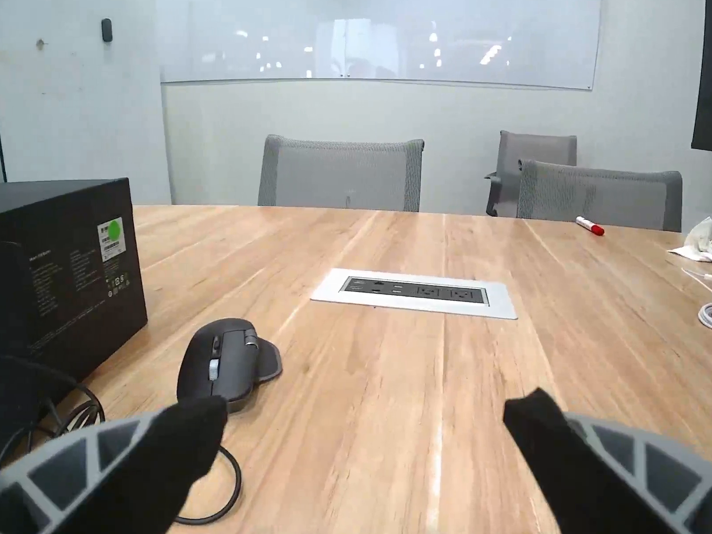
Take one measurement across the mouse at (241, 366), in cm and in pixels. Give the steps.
True span ≈ 7.7 cm
Opposite edges: (185, 353), (278, 375)
Span in the image = sqrt((278 - 185)^2 + (375 - 353)^2) = 96 px
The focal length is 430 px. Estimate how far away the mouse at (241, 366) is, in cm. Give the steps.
Distance = focal length * true span / span in the image = 430 * 7.7 / 96 = 34.5 cm
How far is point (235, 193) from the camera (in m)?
3.002
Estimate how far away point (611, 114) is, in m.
2.074
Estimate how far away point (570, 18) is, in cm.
225.3
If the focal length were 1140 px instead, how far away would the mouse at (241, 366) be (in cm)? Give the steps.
Distance = focal length * true span / span in the image = 1140 * 7.7 / 96 = 91.4 cm
